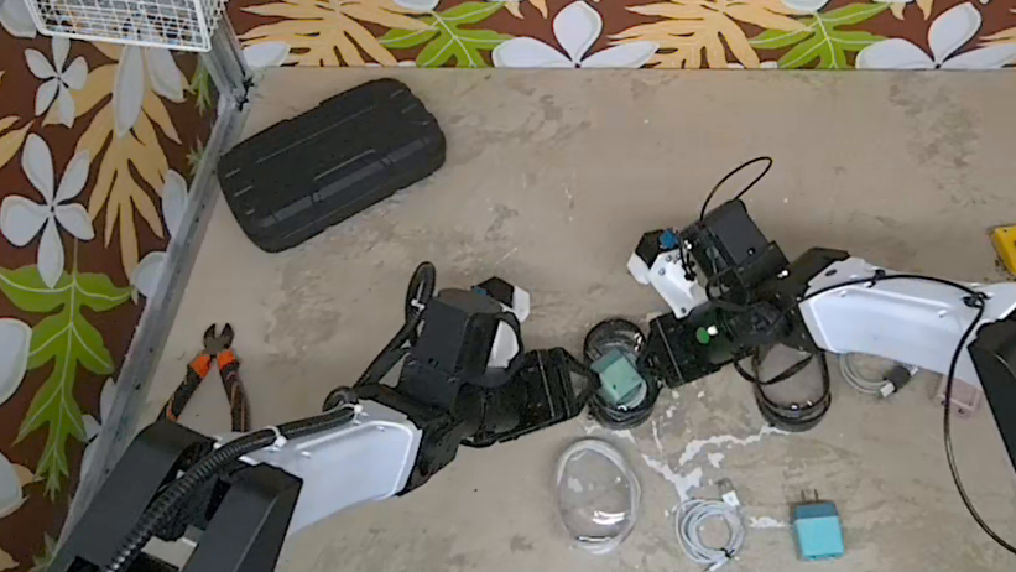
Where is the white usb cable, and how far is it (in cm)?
(688, 526), 85.6 cm
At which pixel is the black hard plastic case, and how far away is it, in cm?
(285, 180), 104.4 cm
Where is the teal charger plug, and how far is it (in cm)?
(818, 524), 85.1 cm
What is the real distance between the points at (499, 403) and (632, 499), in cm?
17.1
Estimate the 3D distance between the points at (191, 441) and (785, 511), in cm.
57.3
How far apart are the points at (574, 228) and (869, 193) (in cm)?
36.4
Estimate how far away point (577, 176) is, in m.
1.13
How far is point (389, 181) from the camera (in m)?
1.07
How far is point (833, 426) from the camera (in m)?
0.92
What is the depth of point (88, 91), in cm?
93.4
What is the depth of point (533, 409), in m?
0.82
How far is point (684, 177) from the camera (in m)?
1.13
